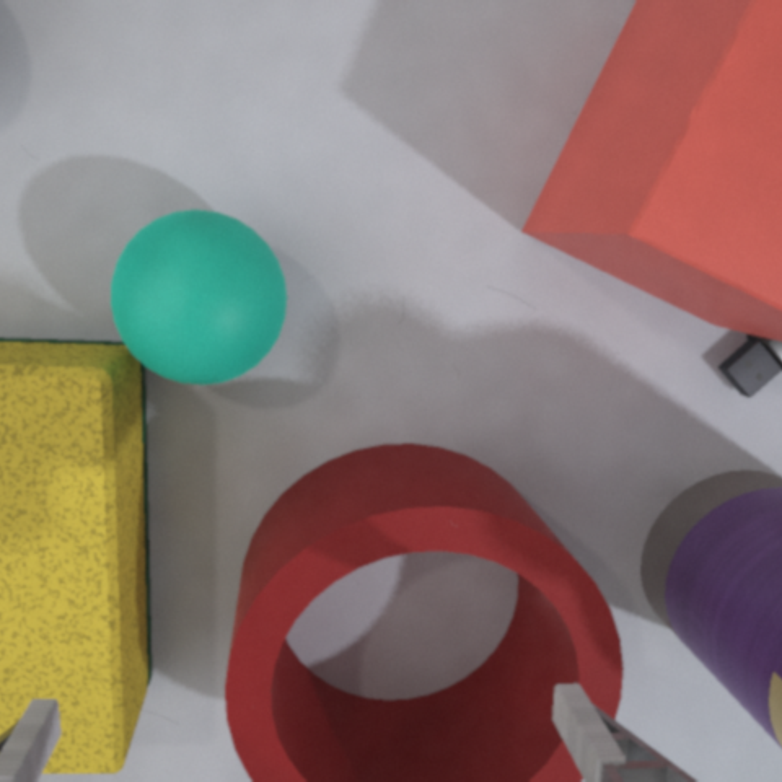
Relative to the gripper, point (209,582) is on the left.
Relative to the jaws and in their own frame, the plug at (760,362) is 12.9 centimetres right, 5.4 centimetres up and 7.3 centimetres forward.
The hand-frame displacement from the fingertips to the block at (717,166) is 7.6 centimetres right, 10.1 centimetres up and 1.4 centimetres forward.
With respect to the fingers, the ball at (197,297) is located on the left.
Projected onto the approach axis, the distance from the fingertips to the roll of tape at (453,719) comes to 6.7 centimetres.
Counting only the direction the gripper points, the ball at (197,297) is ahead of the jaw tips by 3.5 centimetres.
